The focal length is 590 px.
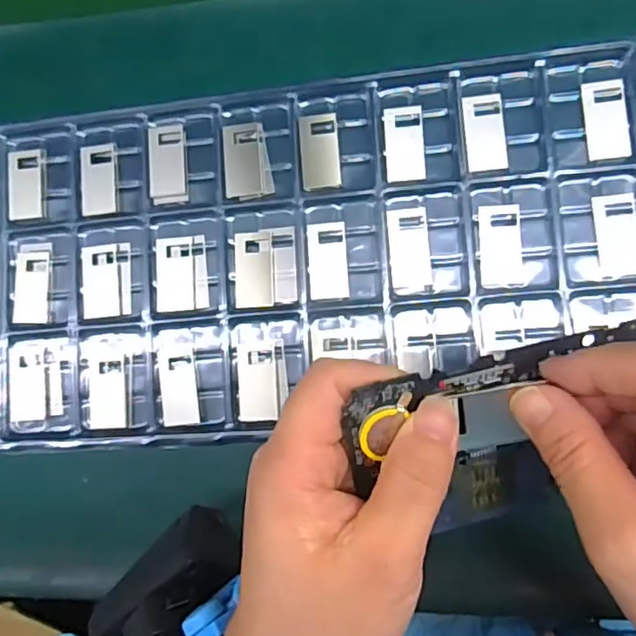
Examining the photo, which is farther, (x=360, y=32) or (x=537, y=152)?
(x=360, y=32)

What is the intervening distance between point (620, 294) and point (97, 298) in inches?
11.74

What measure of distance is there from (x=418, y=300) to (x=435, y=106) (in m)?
0.113

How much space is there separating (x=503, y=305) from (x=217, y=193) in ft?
0.577

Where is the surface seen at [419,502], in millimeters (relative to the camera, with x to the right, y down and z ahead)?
(31, 57, 183)

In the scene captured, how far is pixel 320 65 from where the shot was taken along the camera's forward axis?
1.214 feet

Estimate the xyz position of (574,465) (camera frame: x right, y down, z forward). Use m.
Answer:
(0.076, 0.044, 0.174)

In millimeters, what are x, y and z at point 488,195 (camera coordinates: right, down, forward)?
(95, -68, 324)

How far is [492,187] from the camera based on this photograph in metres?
0.324

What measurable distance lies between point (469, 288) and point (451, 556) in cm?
16.6

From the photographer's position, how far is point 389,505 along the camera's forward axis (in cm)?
18.3

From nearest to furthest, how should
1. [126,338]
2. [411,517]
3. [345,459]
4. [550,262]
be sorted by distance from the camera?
[411,517] < [345,459] < [550,262] < [126,338]

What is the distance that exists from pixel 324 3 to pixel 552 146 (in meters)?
0.164

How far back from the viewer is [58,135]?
0.374 meters

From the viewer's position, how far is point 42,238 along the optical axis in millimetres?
374

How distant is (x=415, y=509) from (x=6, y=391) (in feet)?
0.930

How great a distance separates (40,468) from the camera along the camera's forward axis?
0.352 meters

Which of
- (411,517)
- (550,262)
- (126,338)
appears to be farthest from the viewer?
(126,338)

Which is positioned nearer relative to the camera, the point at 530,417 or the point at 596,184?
the point at 530,417

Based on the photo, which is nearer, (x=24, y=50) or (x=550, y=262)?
(x=550, y=262)

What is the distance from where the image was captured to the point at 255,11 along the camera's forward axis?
0.360m

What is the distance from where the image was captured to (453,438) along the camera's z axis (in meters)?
0.193

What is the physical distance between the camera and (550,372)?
193 millimetres
